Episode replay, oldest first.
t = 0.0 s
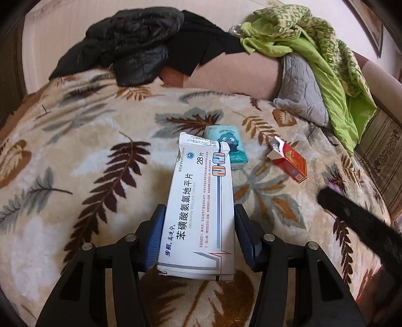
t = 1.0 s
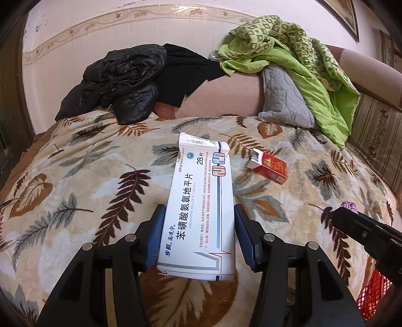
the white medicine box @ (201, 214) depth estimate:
11 centimetres
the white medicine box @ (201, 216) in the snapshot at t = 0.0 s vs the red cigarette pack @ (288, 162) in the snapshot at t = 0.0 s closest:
the white medicine box
